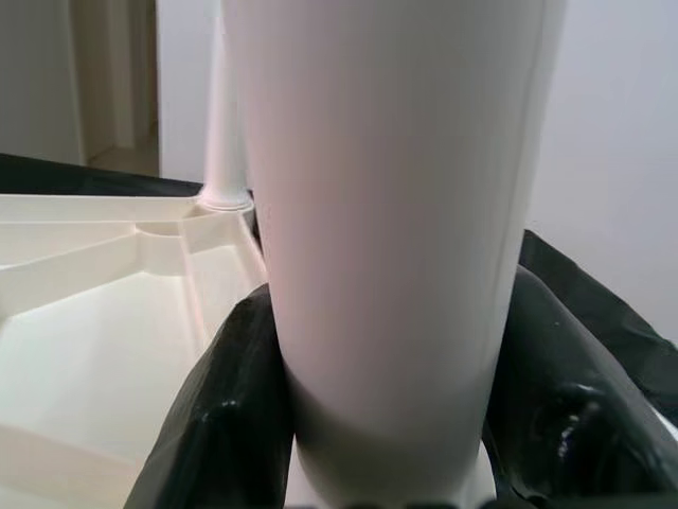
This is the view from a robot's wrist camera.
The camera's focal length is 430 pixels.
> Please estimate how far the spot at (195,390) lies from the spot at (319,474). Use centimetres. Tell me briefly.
roughly 2.8 cm
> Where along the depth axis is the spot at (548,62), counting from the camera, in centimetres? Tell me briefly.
Approximately 5.4 cm.
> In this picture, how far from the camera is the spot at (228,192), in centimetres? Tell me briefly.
40.7 cm from the camera.
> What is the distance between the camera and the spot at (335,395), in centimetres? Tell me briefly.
Roughly 6.1 cm from the viewpoint.
